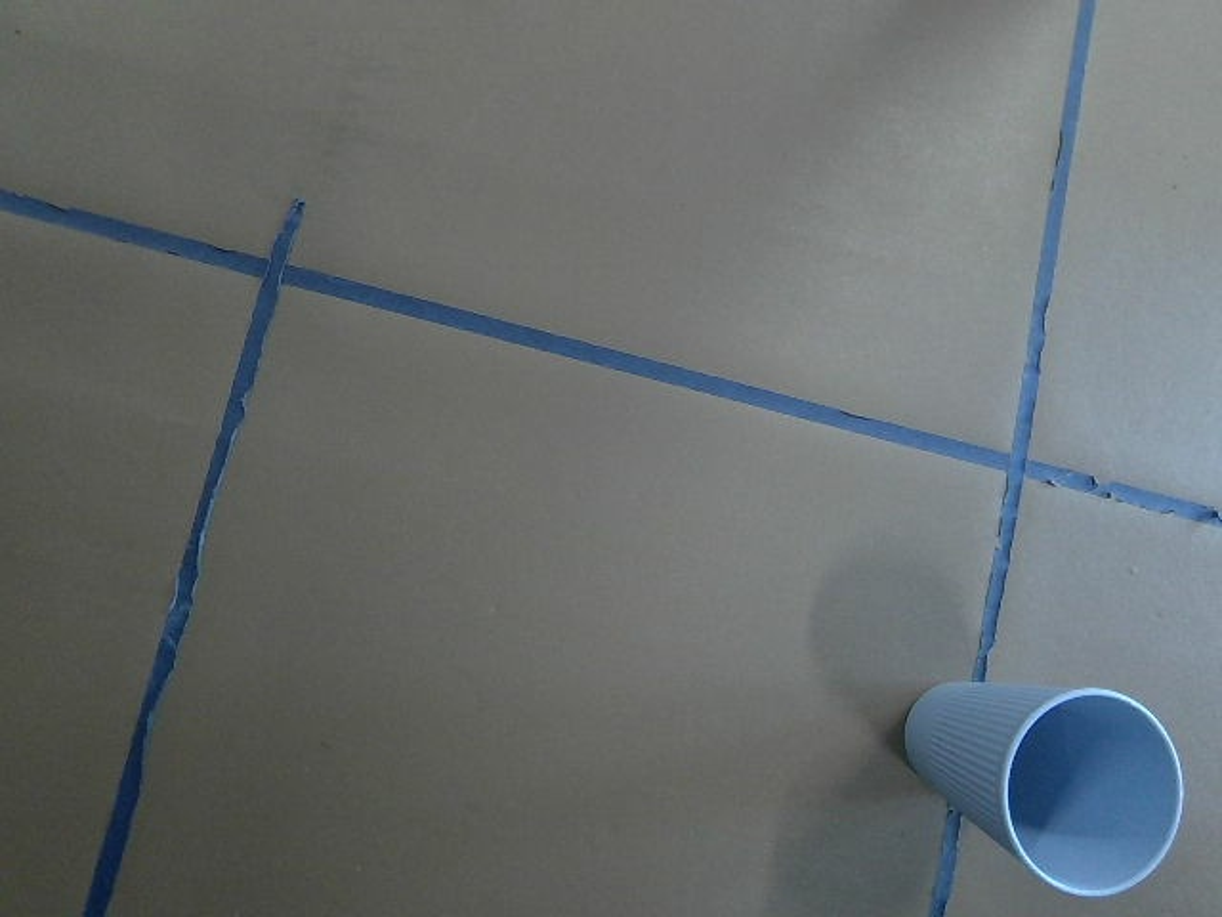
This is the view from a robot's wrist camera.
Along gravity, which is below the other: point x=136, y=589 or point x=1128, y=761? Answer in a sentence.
It's point x=136, y=589.

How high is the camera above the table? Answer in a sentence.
The camera is at 44.0 cm.

